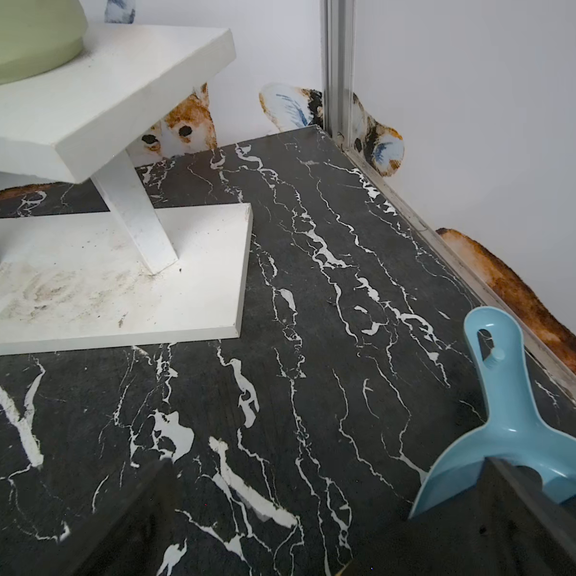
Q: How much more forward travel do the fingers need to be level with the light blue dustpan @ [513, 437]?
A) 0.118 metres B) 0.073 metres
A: B)
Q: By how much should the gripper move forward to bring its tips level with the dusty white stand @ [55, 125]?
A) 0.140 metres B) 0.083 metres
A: B)
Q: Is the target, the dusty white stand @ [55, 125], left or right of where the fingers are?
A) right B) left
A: B)
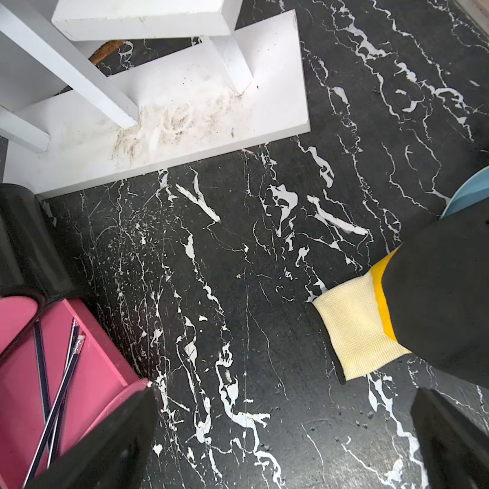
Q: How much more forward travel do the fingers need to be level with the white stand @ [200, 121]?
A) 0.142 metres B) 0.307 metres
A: B)
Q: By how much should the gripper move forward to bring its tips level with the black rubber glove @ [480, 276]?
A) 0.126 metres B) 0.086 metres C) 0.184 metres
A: A)
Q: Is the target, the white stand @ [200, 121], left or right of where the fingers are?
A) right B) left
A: B)
